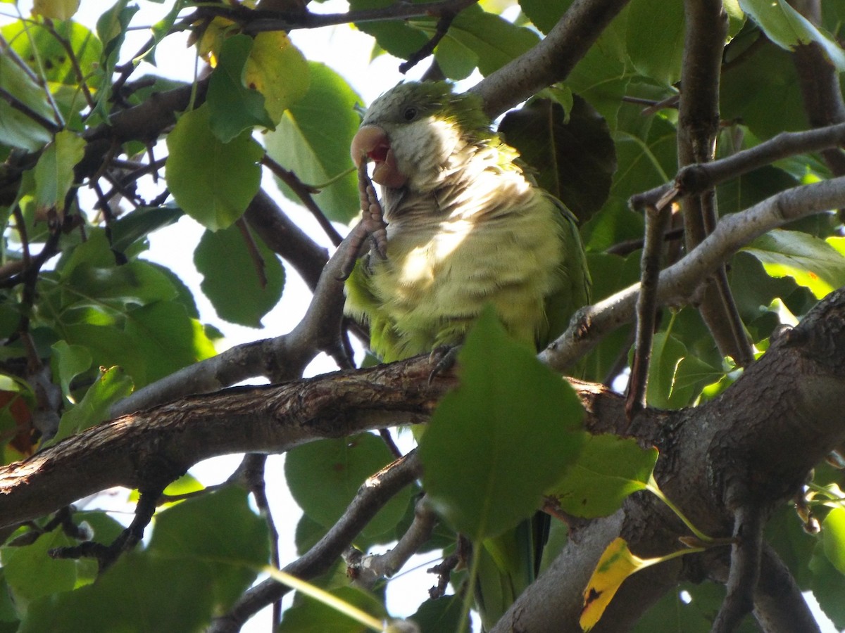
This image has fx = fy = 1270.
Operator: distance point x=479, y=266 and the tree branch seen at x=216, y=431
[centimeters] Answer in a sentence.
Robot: It's about 20.6 centimeters.
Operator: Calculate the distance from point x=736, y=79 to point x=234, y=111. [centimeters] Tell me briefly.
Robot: Estimated: 31.2 centimeters.
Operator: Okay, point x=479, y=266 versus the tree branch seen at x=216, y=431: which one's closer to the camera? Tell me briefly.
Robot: The tree branch seen at x=216, y=431, it seems.
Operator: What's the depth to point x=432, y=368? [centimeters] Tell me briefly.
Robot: About 62.3 centimeters from the camera.
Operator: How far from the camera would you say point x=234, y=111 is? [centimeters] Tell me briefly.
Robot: Looks like 71.7 centimeters.
